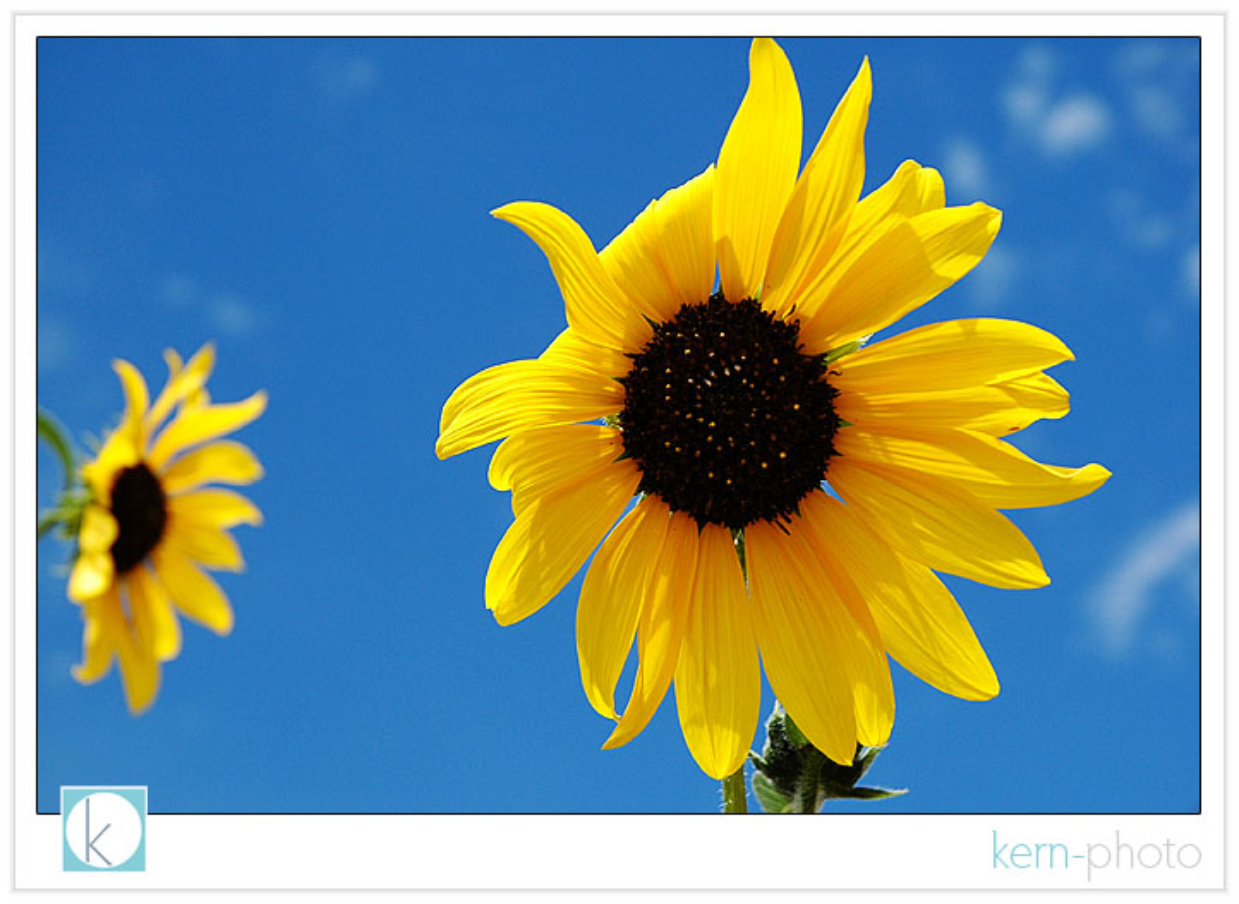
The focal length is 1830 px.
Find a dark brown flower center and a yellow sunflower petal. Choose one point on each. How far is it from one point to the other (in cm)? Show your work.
Dark brown flower center: at (728, 414), depth ≈ 25.9 cm
Yellow sunflower petal: at (972, 464), depth ≈ 26.6 cm
Offset in the image plane ≈ 3.7 cm
Depth offset = 26.6 - 25.9 = 0.7 cm
Total distance = √(offset in the image plane² + depth offset²) = √(3.7² + 0.7²) = 3.8 cm
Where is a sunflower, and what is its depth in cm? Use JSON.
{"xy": [771, 441], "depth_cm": 26.2}
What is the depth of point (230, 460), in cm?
21.3
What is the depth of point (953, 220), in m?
0.255
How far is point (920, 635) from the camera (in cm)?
26.7
